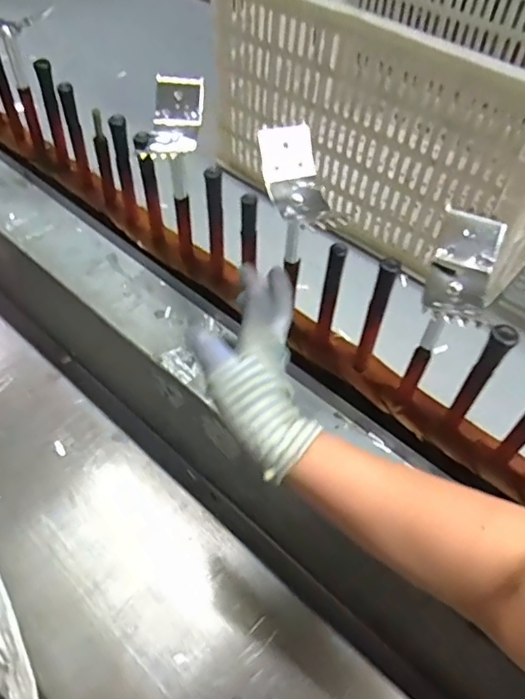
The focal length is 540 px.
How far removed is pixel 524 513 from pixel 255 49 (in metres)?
0.546

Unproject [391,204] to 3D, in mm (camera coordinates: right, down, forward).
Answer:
(149, -168, 624)

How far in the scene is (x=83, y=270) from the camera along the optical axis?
647mm

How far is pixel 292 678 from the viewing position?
0.548 meters

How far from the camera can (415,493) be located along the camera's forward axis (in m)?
0.386

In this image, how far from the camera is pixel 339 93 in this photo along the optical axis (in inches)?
22.97

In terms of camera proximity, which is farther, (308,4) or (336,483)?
(308,4)

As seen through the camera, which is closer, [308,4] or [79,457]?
[308,4]

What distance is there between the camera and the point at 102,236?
2.226 ft

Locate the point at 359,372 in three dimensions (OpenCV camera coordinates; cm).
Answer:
(9.9, 2.3, 54.8)

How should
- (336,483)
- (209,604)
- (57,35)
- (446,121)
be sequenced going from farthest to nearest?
(57,35) → (209,604) → (446,121) → (336,483)

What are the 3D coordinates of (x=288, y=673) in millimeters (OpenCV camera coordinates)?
(27, 331, 550)

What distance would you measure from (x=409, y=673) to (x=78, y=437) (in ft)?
1.546

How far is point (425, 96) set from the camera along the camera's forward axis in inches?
20.30

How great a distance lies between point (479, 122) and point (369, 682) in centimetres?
55.8

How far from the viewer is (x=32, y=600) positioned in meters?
0.577

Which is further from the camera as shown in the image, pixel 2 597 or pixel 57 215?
pixel 57 215

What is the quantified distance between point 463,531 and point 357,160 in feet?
1.395

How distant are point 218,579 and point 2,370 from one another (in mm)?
414

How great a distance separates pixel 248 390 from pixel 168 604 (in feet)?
1.041

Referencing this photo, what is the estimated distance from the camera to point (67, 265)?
0.649 m

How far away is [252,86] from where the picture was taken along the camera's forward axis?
64.9cm

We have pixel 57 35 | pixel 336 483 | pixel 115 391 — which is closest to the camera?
pixel 336 483
